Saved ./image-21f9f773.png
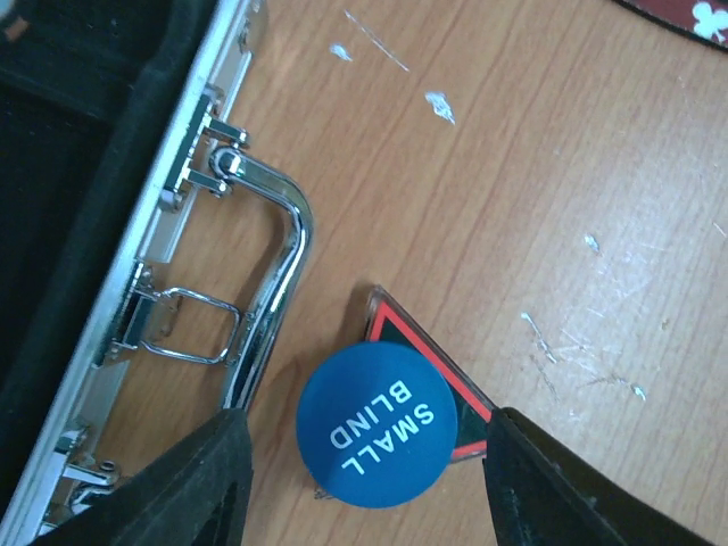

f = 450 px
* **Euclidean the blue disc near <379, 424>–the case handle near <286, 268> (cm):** 5.4
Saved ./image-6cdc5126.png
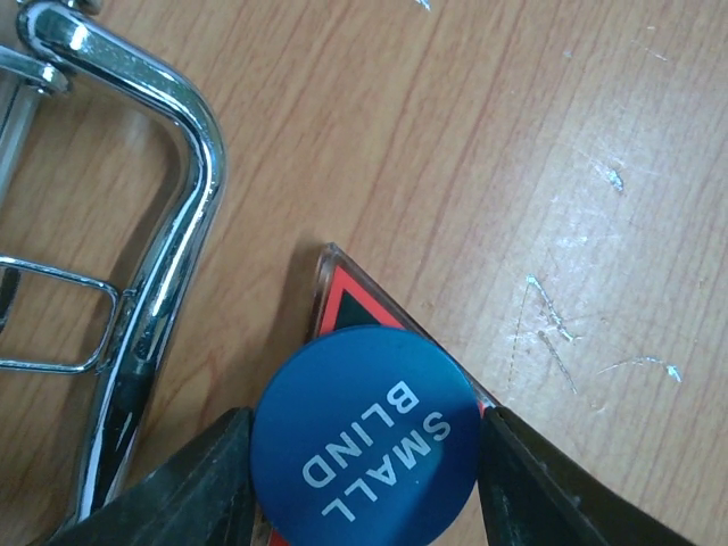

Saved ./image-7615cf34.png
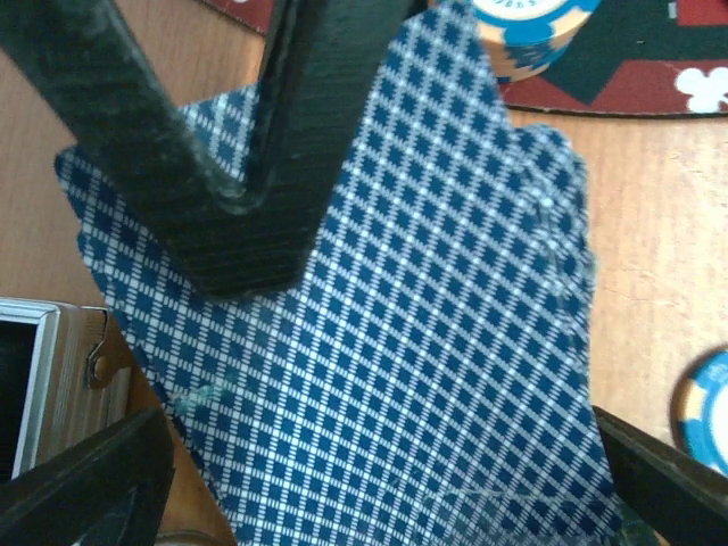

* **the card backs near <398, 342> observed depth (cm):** 7.0
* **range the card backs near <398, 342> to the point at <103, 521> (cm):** 6.4
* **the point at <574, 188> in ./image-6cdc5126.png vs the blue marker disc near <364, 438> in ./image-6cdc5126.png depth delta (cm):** 2.8
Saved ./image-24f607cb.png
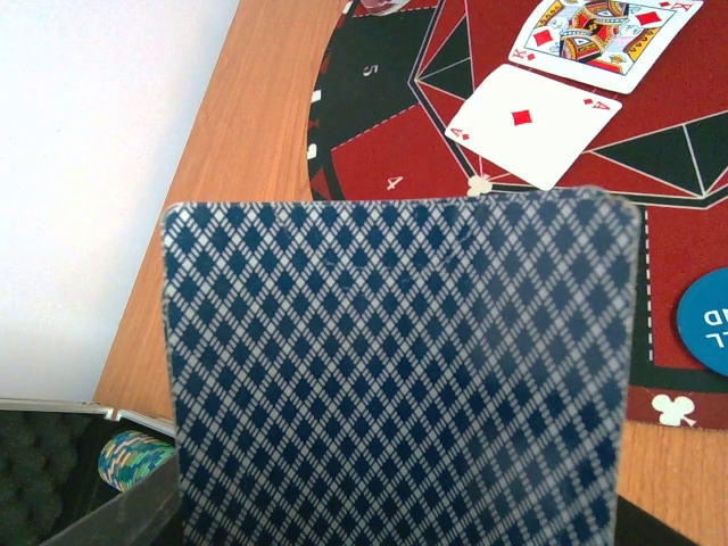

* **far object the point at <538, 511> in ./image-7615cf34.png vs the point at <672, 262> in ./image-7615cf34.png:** point at <672, 262> in ./image-7615cf34.png
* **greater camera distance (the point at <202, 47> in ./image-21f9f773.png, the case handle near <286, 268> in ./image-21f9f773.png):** case handle near <286, 268> in ./image-21f9f773.png
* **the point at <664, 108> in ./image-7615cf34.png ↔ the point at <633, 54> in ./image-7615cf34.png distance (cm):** 1.7
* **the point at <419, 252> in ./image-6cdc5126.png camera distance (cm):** 10.5
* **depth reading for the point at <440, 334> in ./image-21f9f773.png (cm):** 14.8
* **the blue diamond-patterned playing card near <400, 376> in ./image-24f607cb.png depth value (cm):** 5.9
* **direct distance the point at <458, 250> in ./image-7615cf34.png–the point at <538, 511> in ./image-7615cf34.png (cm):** 4.8
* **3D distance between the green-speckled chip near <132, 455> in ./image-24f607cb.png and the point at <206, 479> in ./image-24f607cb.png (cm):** 29.5
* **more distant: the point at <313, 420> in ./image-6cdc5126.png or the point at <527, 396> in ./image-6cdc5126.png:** point at <527, 396> in ./image-6cdc5126.png
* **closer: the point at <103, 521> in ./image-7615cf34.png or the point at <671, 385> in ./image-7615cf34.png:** point at <103, 521> in ./image-7615cf34.png
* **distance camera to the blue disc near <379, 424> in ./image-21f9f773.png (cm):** 12.9
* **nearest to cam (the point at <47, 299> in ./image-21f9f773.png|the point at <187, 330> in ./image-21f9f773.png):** point at <47, 299> in ./image-21f9f773.png
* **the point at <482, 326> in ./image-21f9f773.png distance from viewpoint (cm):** 15.0
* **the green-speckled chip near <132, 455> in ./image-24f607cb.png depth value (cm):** 30.2
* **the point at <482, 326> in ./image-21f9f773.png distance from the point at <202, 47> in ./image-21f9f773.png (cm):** 11.8
